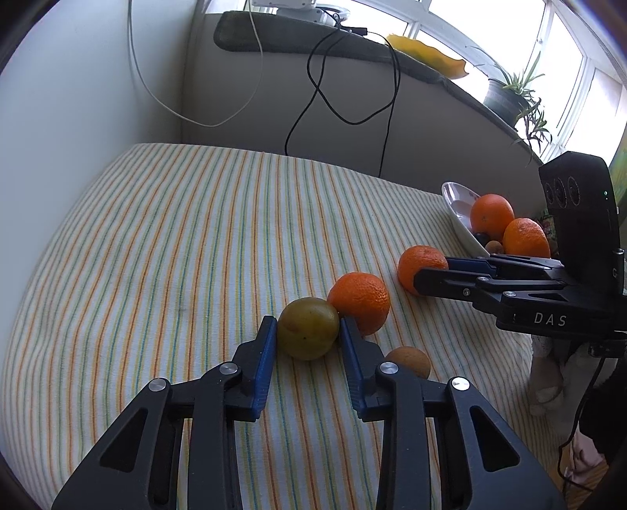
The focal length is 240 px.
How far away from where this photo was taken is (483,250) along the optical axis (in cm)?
19.3

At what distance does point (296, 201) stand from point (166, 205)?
0.365 feet

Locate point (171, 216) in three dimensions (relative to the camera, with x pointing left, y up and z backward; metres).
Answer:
(0.104, 0.033, -0.159)

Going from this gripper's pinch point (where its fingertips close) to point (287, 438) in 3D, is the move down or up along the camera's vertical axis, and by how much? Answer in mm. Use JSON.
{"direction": "down", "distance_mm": 49}

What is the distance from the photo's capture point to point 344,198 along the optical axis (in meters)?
0.227

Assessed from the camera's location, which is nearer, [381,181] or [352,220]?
[352,220]

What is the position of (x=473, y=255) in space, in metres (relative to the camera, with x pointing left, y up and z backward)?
(-0.186, 0.006, -0.226)

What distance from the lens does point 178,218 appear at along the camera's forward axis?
16.0cm

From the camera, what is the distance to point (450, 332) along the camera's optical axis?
0.159 metres

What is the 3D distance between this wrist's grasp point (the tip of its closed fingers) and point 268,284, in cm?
3.6

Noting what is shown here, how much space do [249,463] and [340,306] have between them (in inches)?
3.72

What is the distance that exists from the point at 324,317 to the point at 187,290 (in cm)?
8.1

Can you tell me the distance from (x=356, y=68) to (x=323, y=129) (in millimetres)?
141

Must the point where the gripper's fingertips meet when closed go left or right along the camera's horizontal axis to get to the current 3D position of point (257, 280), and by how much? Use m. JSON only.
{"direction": "left", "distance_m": 0.032}

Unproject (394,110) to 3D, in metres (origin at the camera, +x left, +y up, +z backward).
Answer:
(-0.169, 0.296, -0.388)

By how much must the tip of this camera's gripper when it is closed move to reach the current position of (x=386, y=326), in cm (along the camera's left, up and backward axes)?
(-5.2, -0.9, -2.0)

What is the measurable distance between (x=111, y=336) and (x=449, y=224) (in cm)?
34.7

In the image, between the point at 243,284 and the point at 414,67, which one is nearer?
the point at 243,284

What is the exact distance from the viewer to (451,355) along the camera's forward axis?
0.476ft

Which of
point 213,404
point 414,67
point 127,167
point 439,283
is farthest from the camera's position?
point 414,67

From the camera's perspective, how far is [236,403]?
0.066m

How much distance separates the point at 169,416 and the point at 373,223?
8.15 inches

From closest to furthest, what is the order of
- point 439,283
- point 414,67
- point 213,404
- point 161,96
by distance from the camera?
point 213,404
point 439,283
point 161,96
point 414,67

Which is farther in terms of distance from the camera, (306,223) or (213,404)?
(306,223)

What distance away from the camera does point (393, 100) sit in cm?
35.8

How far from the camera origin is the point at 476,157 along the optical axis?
1.532ft

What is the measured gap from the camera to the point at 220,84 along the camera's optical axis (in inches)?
12.58
